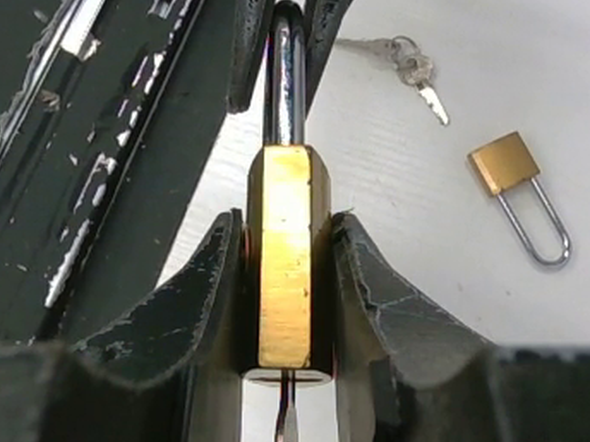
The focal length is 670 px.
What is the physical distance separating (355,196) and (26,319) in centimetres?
17.9

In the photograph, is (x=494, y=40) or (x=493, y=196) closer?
(x=493, y=196)

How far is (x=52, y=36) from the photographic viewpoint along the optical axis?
0.372 meters

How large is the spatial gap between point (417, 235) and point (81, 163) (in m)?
0.183

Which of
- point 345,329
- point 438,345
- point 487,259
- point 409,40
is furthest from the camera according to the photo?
point 409,40

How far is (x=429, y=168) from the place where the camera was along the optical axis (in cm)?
36.1

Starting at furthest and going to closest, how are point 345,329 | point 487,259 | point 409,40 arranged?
point 409,40 > point 487,259 > point 345,329

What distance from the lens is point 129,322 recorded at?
89mm

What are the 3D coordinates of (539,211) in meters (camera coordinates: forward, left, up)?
(0.355, -0.130, 0.005)

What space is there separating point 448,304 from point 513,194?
0.226ft

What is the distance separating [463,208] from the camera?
35.6cm

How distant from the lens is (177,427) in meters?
0.069

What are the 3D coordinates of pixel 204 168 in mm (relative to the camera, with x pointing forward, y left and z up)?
(362, 48, 29)

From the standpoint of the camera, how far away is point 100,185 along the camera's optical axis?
35.7 cm

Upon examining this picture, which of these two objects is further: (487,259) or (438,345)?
(487,259)

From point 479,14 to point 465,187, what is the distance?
106 mm

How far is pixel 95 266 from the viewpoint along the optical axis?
0.356 metres

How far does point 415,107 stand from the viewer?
0.368 m

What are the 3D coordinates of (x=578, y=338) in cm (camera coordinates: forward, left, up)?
(34.3, -14.3, -5.9)

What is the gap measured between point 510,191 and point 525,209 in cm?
1.3

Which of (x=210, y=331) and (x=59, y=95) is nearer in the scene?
(x=210, y=331)

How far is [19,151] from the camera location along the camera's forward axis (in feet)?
1.179
